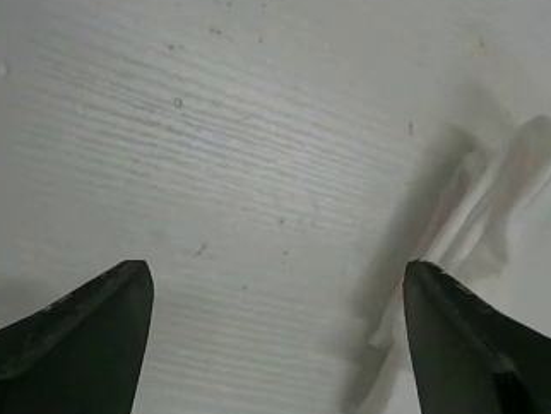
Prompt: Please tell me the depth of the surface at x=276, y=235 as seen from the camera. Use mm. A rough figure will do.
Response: 219 mm

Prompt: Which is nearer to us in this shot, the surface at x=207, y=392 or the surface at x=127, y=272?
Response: the surface at x=127, y=272

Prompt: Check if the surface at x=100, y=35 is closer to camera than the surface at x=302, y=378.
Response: yes

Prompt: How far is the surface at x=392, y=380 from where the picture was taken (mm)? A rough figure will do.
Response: 226 mm

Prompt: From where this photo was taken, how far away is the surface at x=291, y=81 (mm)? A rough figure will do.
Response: 222 mm

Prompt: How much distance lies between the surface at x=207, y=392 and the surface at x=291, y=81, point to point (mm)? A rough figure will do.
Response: 104 mm

